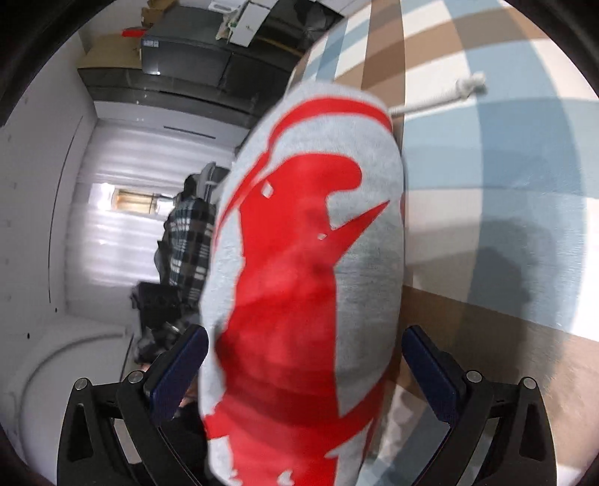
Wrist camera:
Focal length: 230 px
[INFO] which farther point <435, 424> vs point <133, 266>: point <133, 266>
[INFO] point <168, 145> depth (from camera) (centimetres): 240.6
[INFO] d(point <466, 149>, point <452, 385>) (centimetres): 11.5
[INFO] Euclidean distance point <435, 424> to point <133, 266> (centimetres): 326.3
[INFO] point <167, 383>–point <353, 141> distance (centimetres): 15.6
